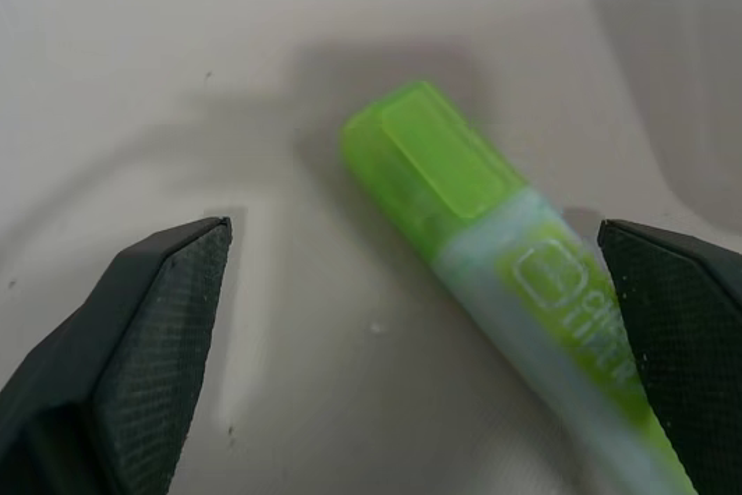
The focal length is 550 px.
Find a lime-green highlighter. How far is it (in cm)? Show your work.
Location: (498, 246)
Endpoints: (498, 347), (597, 265)
Span in pixels = √((597 − 498)² + (347 − 265)²) = 129 px
Physical span ≈ 2.2 cm
Depth = focal length × physical span / span in pixels = 550 × 2.2 / 129 = 9.4 cm
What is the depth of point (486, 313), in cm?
9.6
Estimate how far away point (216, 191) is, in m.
0.115
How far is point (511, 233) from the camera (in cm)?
9.7
